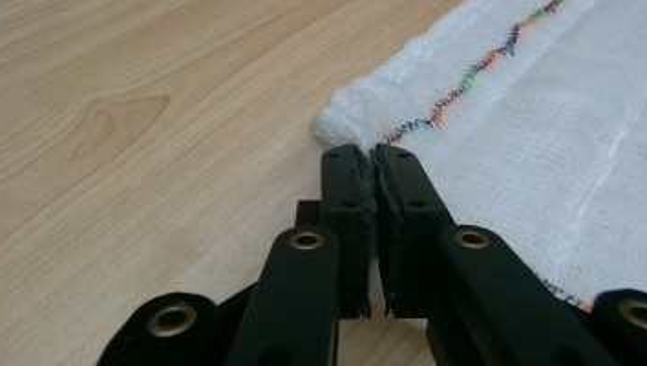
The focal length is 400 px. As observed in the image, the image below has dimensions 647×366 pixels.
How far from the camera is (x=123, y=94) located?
15.2 cm

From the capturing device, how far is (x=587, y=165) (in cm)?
12.1

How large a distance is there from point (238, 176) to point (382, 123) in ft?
0.167

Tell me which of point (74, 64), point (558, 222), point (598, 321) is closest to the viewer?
point (598, 321)

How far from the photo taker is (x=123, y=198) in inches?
5.10

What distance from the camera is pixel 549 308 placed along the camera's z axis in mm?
57

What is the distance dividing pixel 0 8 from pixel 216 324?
19.0 cm

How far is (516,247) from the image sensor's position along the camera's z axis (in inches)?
4.02

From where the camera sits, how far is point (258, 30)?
0.558ft

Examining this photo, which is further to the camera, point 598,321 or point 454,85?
point 454,85

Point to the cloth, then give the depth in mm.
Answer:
[589, 108], 136 mm

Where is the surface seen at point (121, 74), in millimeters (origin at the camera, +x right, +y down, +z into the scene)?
(-78, -42, 157)

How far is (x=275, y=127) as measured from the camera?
145mm

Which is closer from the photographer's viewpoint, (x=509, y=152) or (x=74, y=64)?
(x=509, y=152)

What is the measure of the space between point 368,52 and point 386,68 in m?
0.023

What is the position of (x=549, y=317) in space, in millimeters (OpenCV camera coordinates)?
(33, 19, 55)

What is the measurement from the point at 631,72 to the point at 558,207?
8.7 centimetres

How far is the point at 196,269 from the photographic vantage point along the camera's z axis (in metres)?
0.118
